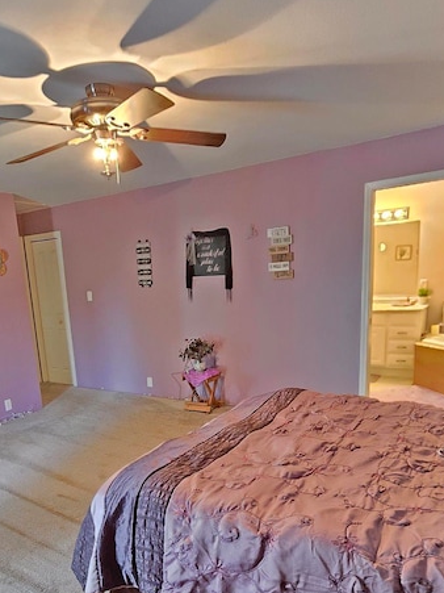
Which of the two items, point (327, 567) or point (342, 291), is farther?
point (342, 291)

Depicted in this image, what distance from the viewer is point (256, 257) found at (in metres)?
4.69

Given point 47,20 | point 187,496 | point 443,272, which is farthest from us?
point 443,272

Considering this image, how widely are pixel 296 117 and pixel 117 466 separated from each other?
111 inches

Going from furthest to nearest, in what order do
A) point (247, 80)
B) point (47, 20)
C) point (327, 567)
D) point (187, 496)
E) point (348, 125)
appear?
1. point (348, 125)
2. point (247, 80)
3. point (47, 20)
4. point (187, 496)
5. point (327, 567)

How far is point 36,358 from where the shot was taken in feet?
16.5

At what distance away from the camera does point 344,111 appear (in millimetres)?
3331

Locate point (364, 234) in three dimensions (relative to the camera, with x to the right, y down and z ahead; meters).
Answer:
(1.17, -0.45, 4.17)

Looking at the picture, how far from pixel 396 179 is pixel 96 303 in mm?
3547

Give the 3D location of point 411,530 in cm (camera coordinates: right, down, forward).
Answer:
(55, 69, 128)

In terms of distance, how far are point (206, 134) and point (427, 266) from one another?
461 centimetres

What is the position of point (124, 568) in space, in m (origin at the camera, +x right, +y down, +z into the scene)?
(-0.37, 1.03, 1.49)

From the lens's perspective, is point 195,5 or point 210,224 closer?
point 195,5

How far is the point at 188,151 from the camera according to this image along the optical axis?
158 inches

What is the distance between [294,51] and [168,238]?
2966 mm

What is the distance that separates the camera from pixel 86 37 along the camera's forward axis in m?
2.03

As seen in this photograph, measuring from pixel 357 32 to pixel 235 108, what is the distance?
3.19ft

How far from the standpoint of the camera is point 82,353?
592cm

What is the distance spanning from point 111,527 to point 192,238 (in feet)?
12.3

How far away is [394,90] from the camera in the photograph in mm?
3016

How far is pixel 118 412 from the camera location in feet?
15.6

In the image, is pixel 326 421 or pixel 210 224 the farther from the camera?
pixel 210 224

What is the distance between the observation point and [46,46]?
6.75ft
